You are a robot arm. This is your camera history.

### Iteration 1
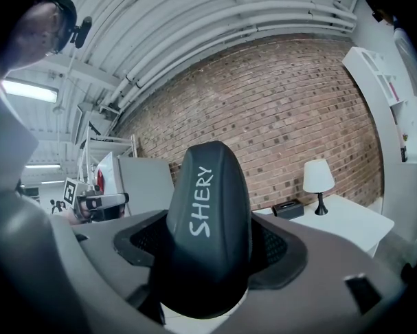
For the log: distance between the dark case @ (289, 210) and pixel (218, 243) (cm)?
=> 81.6 centimetres
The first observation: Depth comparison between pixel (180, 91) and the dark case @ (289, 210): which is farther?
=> pixel (180, 91)
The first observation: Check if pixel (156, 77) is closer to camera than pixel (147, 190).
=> nope

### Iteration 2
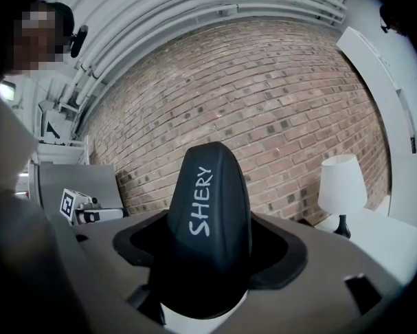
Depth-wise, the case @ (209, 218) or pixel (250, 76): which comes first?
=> the case @ (209, 218)
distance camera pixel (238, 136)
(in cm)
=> 47.8 centimetres
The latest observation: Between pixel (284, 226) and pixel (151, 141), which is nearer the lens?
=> pixel (284, 226)
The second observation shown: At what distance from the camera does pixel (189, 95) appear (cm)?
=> 52.8 centimetres
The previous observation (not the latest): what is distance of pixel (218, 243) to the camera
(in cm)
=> 6.4 centimetres
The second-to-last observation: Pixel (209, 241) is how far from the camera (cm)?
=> 6.5 centimetres
